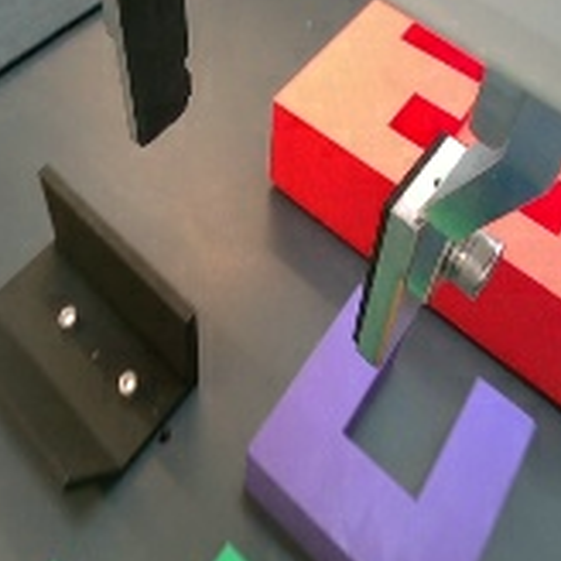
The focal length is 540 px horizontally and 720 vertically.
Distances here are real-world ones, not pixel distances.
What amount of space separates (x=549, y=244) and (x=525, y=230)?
0.01 metres

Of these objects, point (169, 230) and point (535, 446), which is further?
point (169, 230)

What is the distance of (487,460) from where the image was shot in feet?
0.82

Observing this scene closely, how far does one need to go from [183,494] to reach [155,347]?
0.07 meters

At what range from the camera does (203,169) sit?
1.236ft

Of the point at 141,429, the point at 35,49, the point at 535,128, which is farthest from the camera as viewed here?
the point at 35,49

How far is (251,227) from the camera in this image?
35.3 centimetres

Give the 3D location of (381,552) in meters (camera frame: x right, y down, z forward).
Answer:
(0.042, 0.086, 0.225)

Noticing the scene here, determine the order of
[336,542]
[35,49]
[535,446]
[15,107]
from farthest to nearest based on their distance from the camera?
[35,49], [15,107], [535,446], [336,542]

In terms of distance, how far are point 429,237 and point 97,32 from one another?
0.41 m

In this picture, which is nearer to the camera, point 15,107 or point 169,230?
point 169,230

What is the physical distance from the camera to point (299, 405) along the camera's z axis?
0.842 ft

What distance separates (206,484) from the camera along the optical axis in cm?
26.4

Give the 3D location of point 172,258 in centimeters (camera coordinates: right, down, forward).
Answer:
(-6.9, -1.0, 33.5)

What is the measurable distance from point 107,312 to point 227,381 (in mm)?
76

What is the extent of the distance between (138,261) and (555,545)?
23.0 cm

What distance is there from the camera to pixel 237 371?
11.73 inches

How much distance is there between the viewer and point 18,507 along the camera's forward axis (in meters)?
0.25

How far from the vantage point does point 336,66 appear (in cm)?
35.4

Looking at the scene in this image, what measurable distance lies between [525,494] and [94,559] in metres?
0.22

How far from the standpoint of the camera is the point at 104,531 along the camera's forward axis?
0.809 ft

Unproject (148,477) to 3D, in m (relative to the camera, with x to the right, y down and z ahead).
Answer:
(-0.067, 0.075, 0.262)

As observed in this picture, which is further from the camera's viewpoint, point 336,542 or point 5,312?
point 5,312
